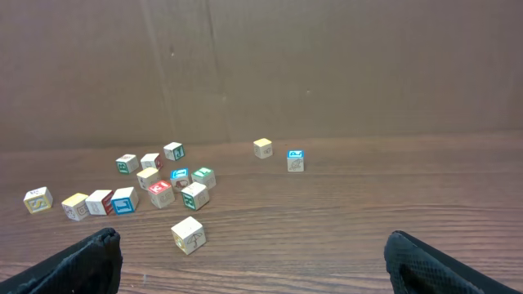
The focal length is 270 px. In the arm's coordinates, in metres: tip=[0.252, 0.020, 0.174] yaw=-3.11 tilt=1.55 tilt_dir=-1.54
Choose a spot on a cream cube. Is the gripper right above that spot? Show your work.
Cream cube: at (148, 175)
Going straight down, the gripper lands: below the picture
Error right in the picture ≈ -0.218 m
Error up in the picture ≈ 0.337 m
Picture right, in the arm's axes = (cos(yaw), sin(yaw)) = (cos(-3.11), sin(-3.11)) = (-1.000, -0.032)
Picture up, in the arm's axes = (-sin(yaw), cos(yaw)) = (0.032, -1.000)
Move = error right × picture right + error up × picture up = -0.218 × (-1.000, -0.032) + 0.337 × (0.032, -1.000) = (0.229, -0.330) m
Goal = tip + move = (0.252, 0.020) + (0.229, -0.330) = (0.481, -0.310) m
Length of the move = √(0.229² + (-0.330)²) = 0.402 m
Lined up (within 0.02 m)? 0.402 ≥ 0.02, so no
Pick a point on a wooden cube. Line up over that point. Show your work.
Wooden cube: at (73, 204)
Going straight down, the gripper lands: below the picture
Error right in the picture ≈ -0.314 m
Error up in the picture ≈ 0.266 m
Picture right, in the arm's axes = (cos(yaw), sin(yaw)) = (cos(-3.11), sin(-3.11)) = (-1.000, -0.032)
Picture up, in the arm's axes = (-sin(yaw), cos(yaw)) = (0.032, -1.000)
Move = error right × picture right + error up × picture up = -0.314 × (-1.000, -0.032) + 0.266 × (0.032, -1.000) = (0.323, -0.256) m
Goal = tip + move = (0.252, 0.020) + (0.323, -0.256) = (0.575, -0.236) m
Length of the move = √(0.323² + (-0.256)²) = 0.412 m
Already lined up (within 0.02 m)? 0.412 ≥ 0.02, so no
